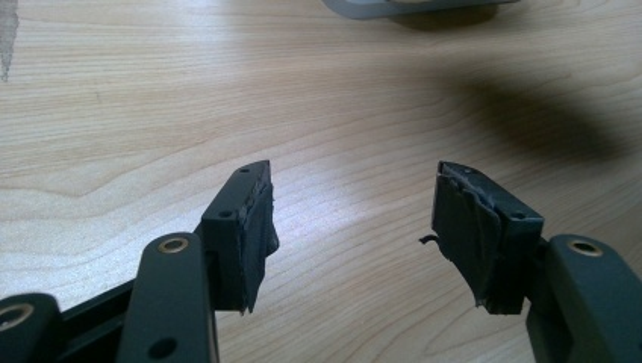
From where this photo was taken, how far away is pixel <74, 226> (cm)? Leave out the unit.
13.2
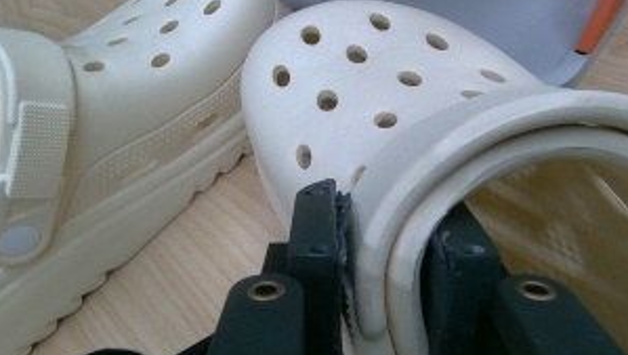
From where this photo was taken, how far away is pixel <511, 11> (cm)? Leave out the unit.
23.3
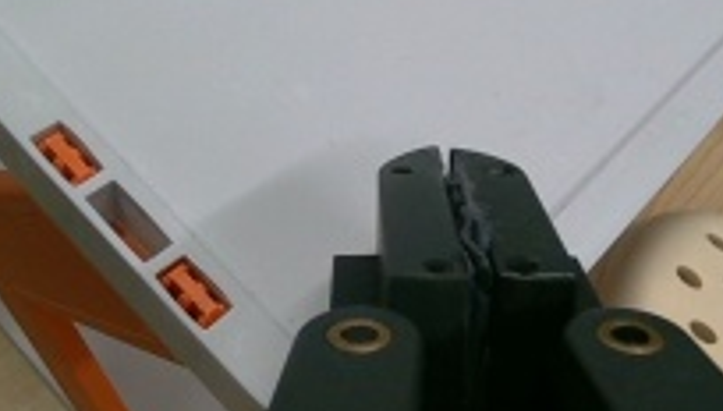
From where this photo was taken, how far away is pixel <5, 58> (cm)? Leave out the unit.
11.1
